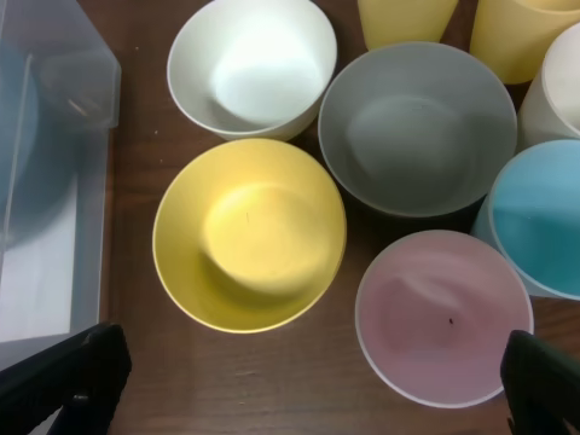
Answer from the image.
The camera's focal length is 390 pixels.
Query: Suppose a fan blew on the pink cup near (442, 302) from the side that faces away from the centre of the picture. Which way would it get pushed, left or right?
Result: left
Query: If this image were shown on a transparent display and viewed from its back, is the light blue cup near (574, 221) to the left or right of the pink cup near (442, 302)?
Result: left
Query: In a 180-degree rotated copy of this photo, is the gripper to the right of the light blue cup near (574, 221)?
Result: yes
